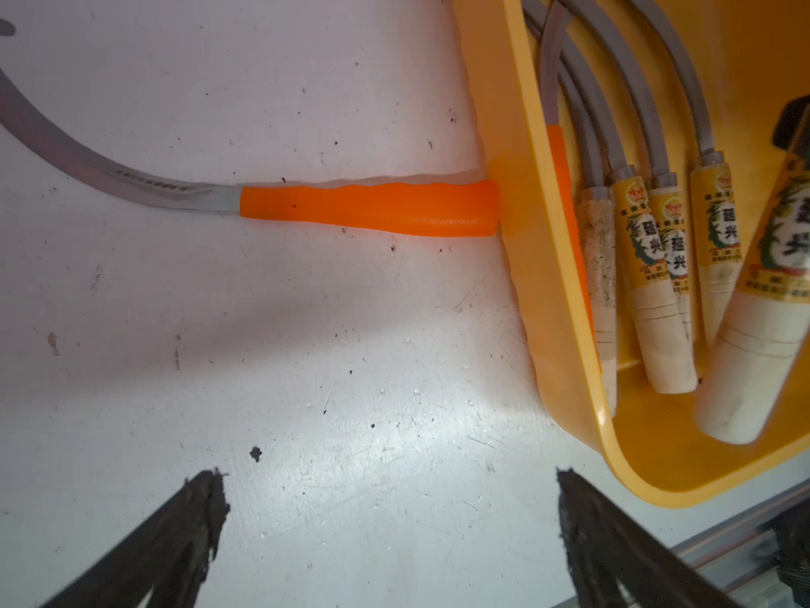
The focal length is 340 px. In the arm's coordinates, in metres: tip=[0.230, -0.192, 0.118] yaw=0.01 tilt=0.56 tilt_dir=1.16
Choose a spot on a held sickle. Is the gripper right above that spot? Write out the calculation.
Held sickle: pixel (780, 294)
Going straight down, the gripper lands at: (337, 398)
Offset right in the image ≈ 0.172 m
Offset up in the image ≈ 0.053 m
Image right, in the arm's axes = (cos(yaw), sin(yaw)) = (cos(0.01), sin(0.01)) = (1.000, 0.010)
Image up, in the arm's axes = (-sin(yaw), cos(yaw)) = (-0.010, 1.000)
Move = offset right × image right + offset up × image up = 0.172 × (1.000, 0.010) + 0.053 × (-0.010, 1.000) = (0.171, 0.055) m
New position = tip + move = (0.230, -0.192) + (0.171, 0.055) = (0.401, -0.137) m
Length of the move = √(0.171² + 0.055²) = 0.180 m
Lined up (within 0.02 m)? 0.180 ≥ 0.02, so no
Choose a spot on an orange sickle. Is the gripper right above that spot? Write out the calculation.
Orange sickle: pixel (368, 210)
Going straight down, the gripper lands at: (337, 398)
Offset right in the image ≈ 0.016 m
Offset up in the image ≈ 0.100 m
Image right, in the arm's axes = (cos(yaw), sin(yaw)) = (cos(0.01), sin(0.01)) = (1.000, 0.010)
Image up, in the arm's axes = (-sin(yaw), cos(yaw)) = (-0.010, 1.000)
Move = offset right × image right + offset up × image up = 0.016 × (1.000, 0.010) + 0.100 × (-0.010, 1.000) = (0.015, 0.100) m
New position = tip + move = (0.230, -0.192) + (0.015, 0.100) = (0.245, -0.092) m
Length of the move = √(0.015² + 0.100²) = 0.101 m
Lined up (within 0.02 m)? 0.101 ≥ 0.02, so no
